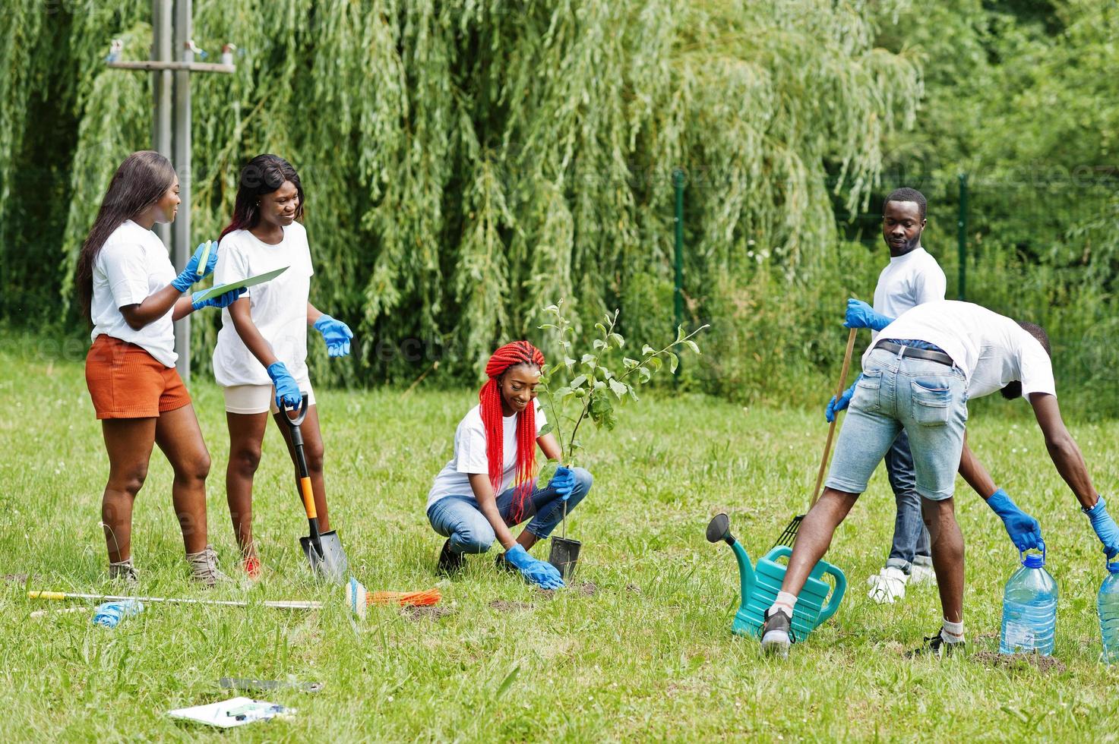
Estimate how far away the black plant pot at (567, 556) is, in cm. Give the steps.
Edge pixels: (575, 540), (566, 582)
True span ≈ 18.1 cm
Apparent span = √((575 - 566)² + (582 - 540)²) = 43 px
Focal length ≈ 2450 px
Distance = focal length · true span / apparent span = 2450 · 18.1 / 43 = 1031.3 cm
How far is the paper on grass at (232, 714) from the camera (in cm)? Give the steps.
Edge pixels: (168, 713), (295, 710)
True span ≈ 36.2 cm
Apparent span = √((295 - 168)² + (713 - 710)²) = 127 px
Distance = focal length · true span / apparent span = 2450 · 36.2 / 127 = 698.3 cm
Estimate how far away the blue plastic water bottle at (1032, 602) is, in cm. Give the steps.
Edge pixels: (1033, 550), (1025, 653)
True span ≈ 34.9 cm
Apparent span = √((1033 - 1025)² + (653 - 550)²) = 103 px
Distance = focal length · true span / apparent span = 2450 · 34.9 / 103 = 830.1 cm
